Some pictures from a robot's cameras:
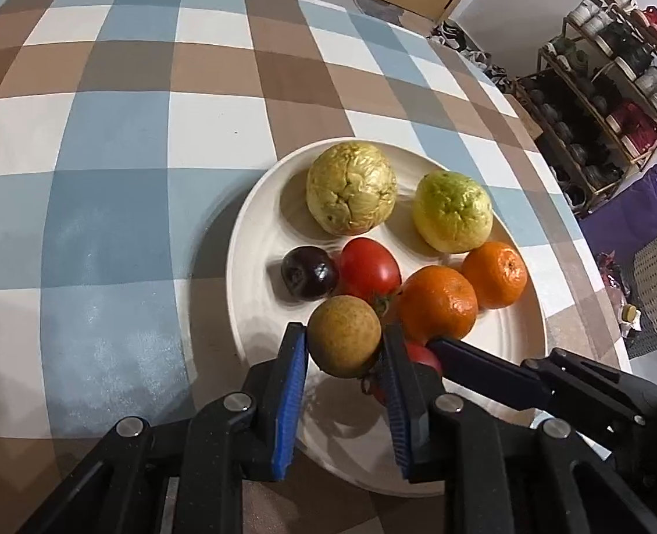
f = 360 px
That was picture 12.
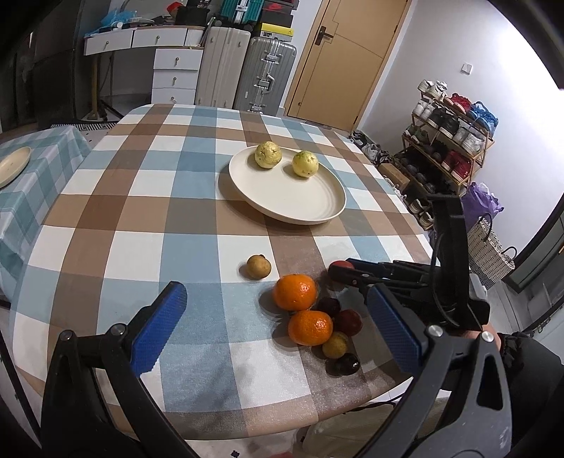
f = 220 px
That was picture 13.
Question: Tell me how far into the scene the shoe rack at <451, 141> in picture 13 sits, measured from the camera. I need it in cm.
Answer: 108.6 cm

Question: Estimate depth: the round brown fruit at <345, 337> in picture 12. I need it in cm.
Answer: 10.7 cm

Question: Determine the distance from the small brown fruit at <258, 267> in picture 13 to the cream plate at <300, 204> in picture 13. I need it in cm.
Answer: 14.8 cm

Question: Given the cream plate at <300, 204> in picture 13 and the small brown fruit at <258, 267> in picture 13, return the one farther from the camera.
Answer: the cream plate

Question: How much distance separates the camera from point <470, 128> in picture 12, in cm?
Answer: 32.9 cm

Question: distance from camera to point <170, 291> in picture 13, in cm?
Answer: 9.2 cm

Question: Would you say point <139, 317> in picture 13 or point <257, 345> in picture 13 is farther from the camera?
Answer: point <257, 345> in picture 13

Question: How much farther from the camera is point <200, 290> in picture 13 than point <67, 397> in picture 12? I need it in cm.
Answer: 9.0 cm

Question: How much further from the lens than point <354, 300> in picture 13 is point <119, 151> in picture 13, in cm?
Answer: 6.0 cm

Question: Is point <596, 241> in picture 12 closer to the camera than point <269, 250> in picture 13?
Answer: nope

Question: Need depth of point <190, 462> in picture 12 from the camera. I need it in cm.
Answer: 6.1 cm

